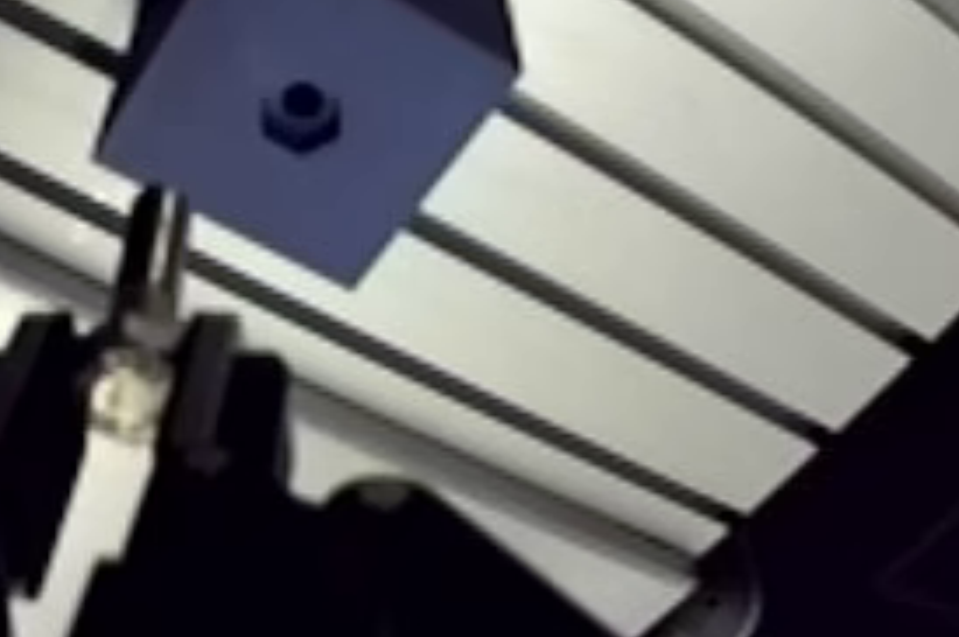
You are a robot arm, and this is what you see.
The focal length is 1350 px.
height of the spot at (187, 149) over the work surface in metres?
0.071 metres
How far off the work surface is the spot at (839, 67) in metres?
0.000 metres
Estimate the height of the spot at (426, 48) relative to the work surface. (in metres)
0.070 metres
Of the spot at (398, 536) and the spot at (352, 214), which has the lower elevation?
the spot at (352, 214)
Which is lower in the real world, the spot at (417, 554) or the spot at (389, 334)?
the spot at (389, 334)
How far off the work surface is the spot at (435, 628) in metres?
0.264 metres
